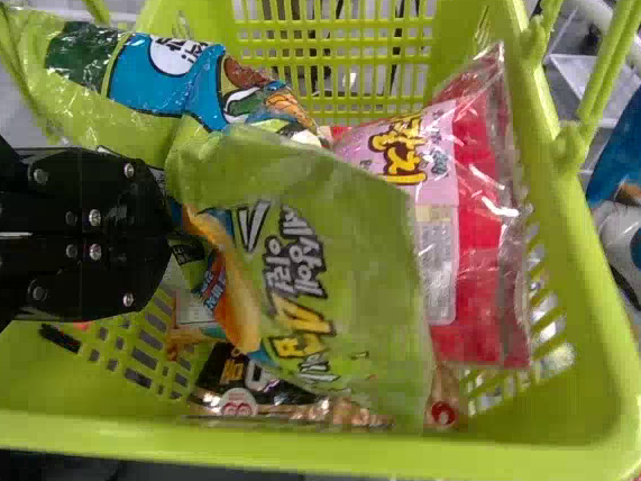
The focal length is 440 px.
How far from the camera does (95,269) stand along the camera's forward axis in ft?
0.422

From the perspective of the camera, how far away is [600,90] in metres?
0.160

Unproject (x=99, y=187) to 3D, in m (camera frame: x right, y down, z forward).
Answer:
(-0.067, -0.016, 0.133)

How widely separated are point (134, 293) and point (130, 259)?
0.011 m

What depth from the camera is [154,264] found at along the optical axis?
0.156 meters

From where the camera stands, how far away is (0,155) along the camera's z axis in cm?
10.4

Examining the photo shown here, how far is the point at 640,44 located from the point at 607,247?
215 millimetres

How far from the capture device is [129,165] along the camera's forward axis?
0.144 metres

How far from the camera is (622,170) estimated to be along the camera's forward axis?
0.425 meters

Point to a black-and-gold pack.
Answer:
(254,397)

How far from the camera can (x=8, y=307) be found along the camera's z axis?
0.106 metres

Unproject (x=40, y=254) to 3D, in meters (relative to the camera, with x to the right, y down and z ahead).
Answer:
(-0.070, 0.004, 0.110)

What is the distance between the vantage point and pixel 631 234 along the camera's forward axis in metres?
0.404

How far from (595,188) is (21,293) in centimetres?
50.9
